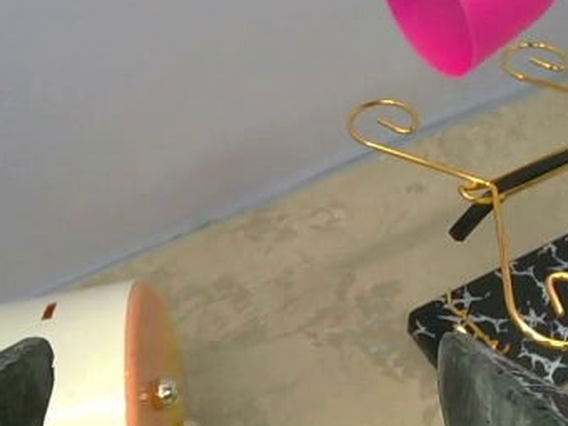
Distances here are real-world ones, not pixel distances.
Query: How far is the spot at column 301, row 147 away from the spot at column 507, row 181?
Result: 0.403 meters
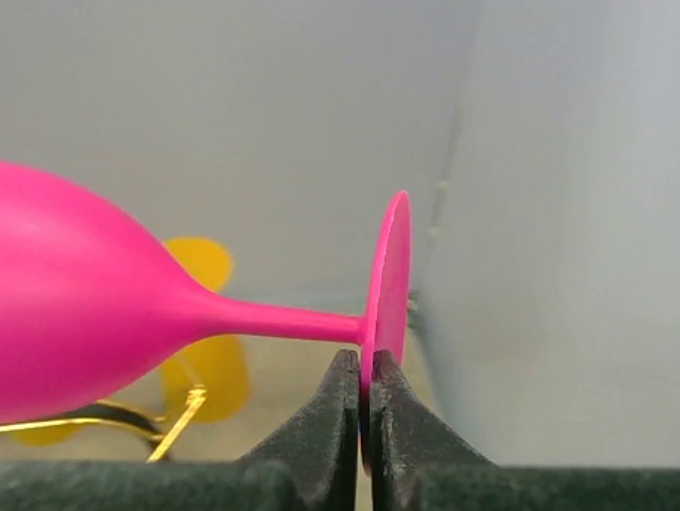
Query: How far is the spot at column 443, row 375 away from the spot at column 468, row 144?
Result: 0.294 meters
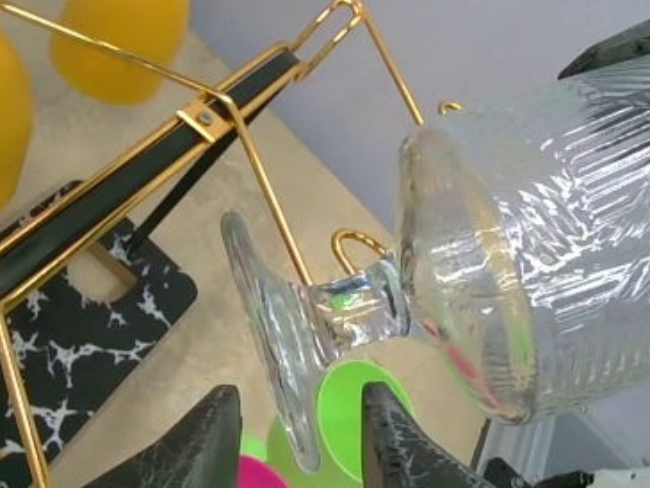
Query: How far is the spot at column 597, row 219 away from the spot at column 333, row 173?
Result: 0.720 meters
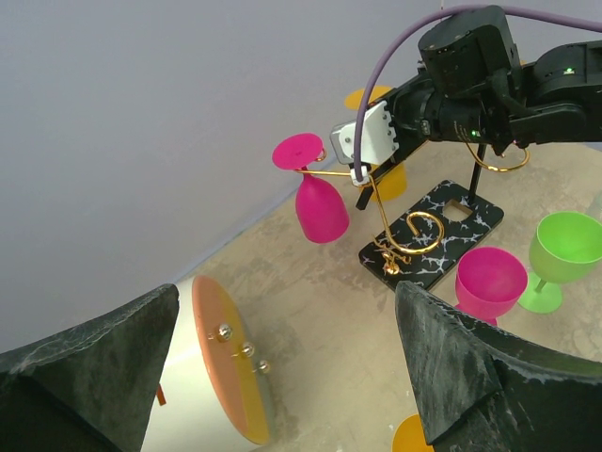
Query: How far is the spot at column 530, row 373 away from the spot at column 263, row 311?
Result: 0.652 meters
